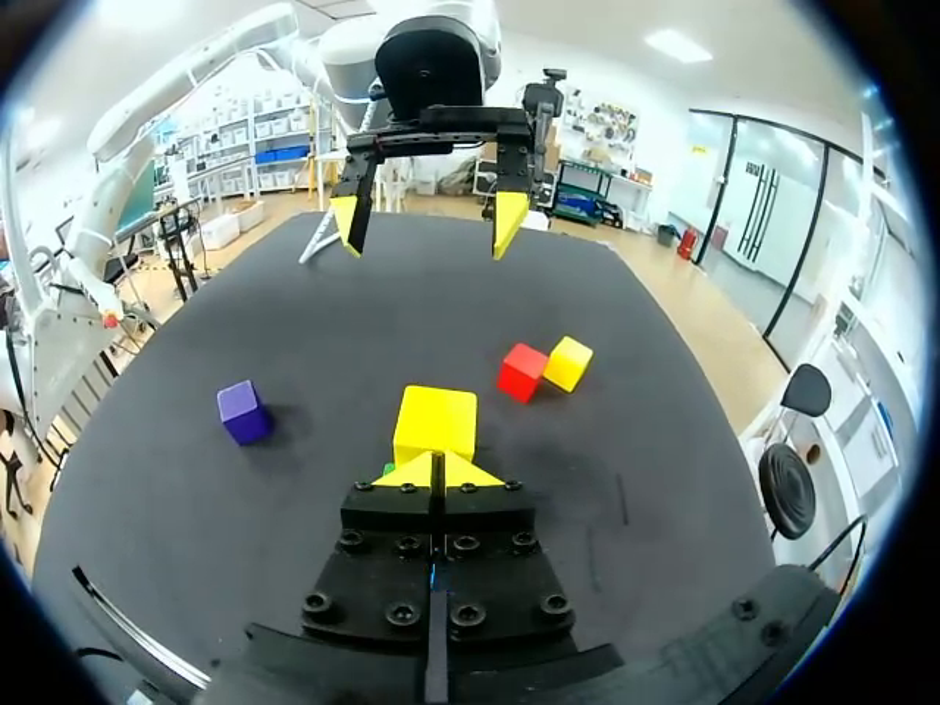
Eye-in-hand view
**Poking the red cube seen at (523,366) so it drifts away from the purple cube seen at (243,411): left or right side, as the camera sees it?**
left

**If this picture were rotated 180 degrees, would the purple cube seen at (243,411) end up to the left or right of the yellow cube seen at (569,359)?**
right

